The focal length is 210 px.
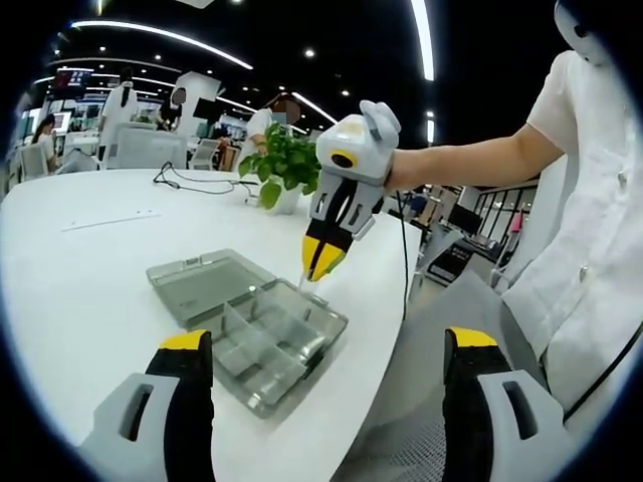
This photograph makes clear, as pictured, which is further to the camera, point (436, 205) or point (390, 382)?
point (436, 205)

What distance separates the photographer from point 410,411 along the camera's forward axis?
6.50 inches

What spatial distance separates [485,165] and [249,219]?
58.8 cm

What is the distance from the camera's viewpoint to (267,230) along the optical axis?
0.57 metres

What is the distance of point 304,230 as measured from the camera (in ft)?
2.19

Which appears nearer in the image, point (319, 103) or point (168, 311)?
point (168, 311)

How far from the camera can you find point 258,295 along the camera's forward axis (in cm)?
26.2

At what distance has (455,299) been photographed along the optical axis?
28.7cm

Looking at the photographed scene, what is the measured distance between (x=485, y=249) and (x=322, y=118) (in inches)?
196.05

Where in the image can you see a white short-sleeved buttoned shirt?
[593,201]

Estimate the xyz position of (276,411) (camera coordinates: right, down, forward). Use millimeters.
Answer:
(-48, 167, 152)

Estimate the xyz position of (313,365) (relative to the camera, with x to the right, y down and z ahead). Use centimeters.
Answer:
(-1.2, 12.4, 18.4)

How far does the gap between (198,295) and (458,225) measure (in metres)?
3.66

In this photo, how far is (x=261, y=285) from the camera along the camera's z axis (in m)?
0.27

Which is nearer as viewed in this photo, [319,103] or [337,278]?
[337,278]

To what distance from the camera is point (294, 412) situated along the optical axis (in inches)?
6.19

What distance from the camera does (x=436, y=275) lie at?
2.72 m

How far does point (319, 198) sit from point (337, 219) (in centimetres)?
3.2
